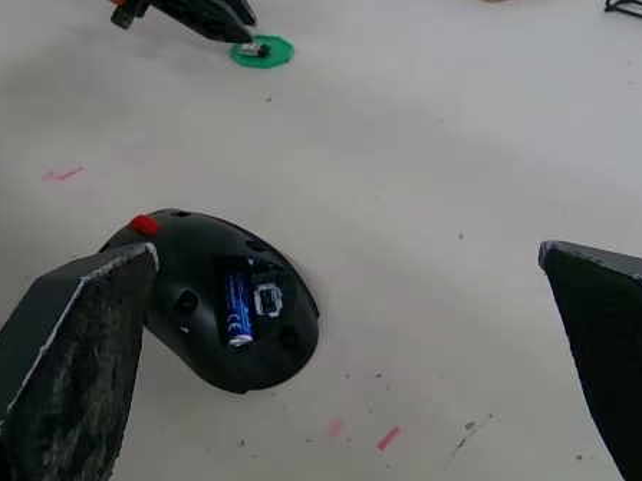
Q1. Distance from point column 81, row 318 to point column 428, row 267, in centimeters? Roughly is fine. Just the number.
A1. 21

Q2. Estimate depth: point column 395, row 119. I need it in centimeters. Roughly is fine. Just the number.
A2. 35

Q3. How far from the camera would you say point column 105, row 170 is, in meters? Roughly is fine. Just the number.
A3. 0.31

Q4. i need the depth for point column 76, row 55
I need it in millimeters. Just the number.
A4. 401

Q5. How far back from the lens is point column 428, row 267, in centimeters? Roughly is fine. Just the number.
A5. 26

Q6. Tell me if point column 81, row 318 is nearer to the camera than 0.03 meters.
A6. no

